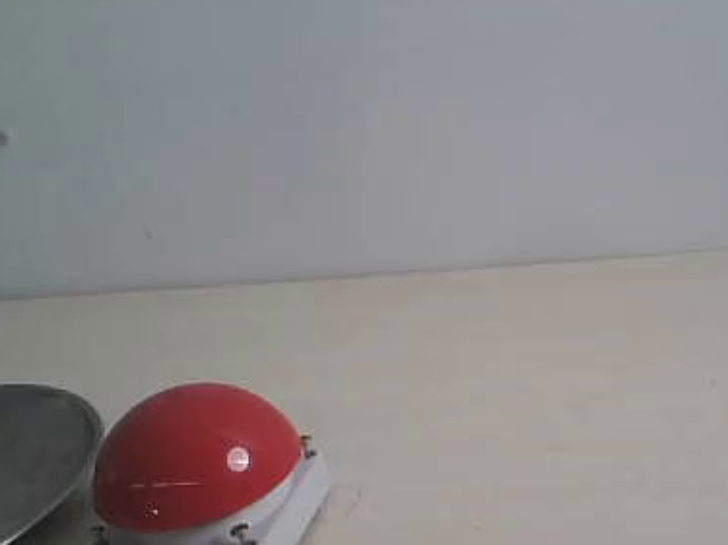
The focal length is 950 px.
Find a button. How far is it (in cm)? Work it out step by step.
Position in the image: (195, 458)
Edges: (91, 486), (328, 490)
Span in pixels = √((328 − 91)² + (490 − 486)²) = 237 px
True span ≈ 10.2 cm
Distance from the camera = focal length × true span ÷ span in pixels = 950 × 10.2 ÷ 237 = 40.9 cm
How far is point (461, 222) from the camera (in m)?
0.68
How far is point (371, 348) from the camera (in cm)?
60.5
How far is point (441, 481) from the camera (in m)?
0.47
